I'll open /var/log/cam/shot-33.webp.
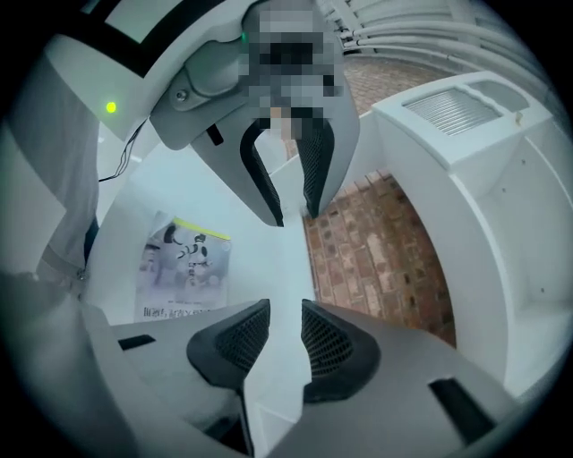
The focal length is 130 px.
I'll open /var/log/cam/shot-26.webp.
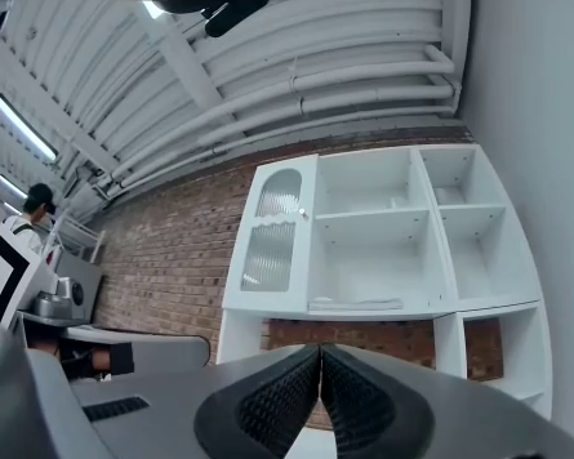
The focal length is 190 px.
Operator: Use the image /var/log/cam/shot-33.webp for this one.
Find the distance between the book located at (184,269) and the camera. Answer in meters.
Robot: 0.222 m
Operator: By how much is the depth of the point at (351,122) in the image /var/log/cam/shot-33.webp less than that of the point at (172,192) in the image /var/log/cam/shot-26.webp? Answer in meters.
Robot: 1.822 m
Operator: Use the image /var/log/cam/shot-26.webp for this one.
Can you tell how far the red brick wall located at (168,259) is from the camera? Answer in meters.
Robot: 1.386 m
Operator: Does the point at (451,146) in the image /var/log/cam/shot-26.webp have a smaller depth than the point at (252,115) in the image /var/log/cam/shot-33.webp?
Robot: Nope
